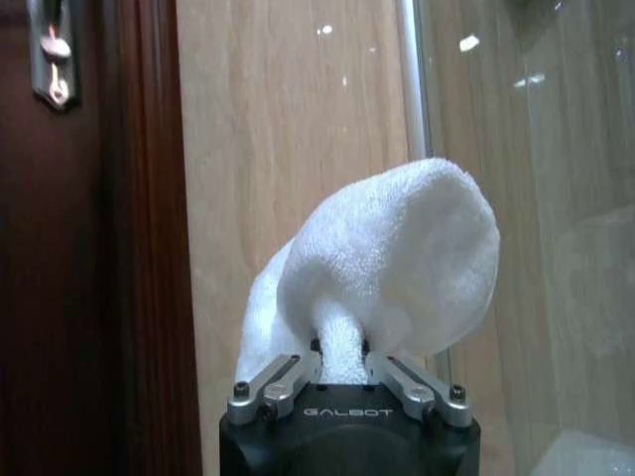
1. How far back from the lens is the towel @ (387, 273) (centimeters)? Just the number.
19.6
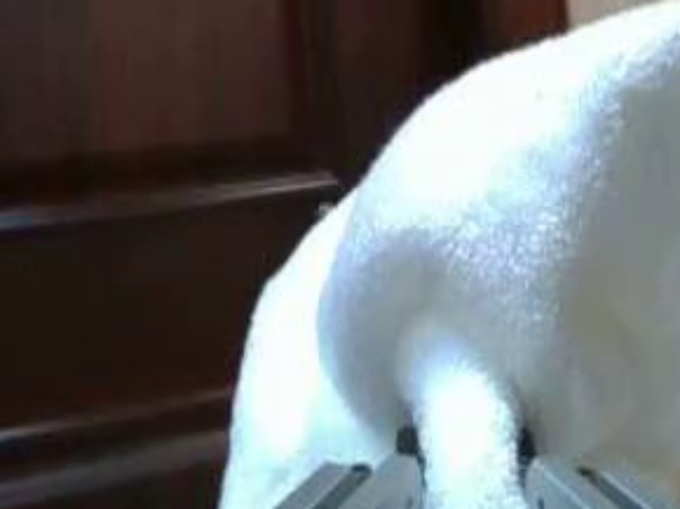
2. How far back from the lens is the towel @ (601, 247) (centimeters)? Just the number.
17.9
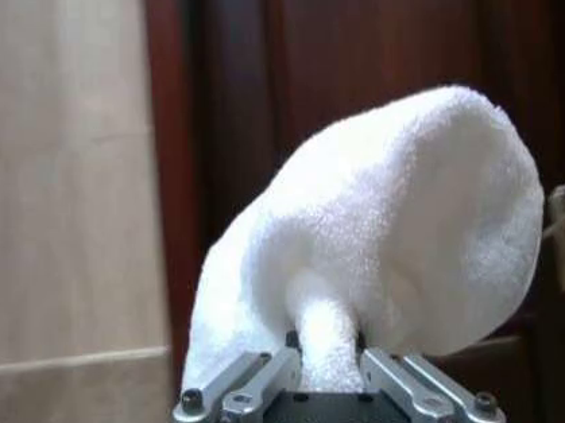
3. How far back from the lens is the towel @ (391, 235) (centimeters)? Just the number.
18.4
